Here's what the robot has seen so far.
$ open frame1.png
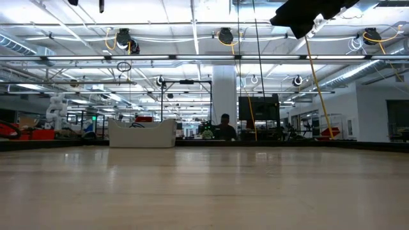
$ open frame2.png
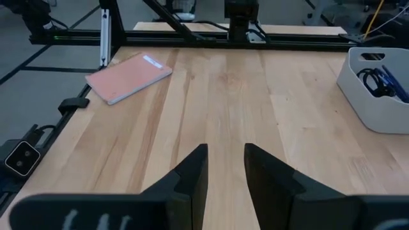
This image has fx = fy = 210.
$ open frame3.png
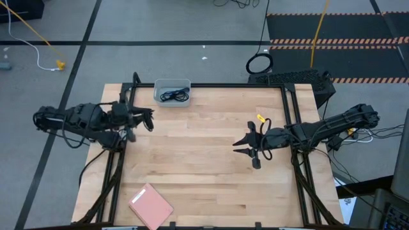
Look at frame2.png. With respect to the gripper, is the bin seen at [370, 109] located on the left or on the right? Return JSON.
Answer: {"answer": "right"}
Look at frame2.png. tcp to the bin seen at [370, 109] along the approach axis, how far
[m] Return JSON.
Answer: {"answer_m": 0.262}
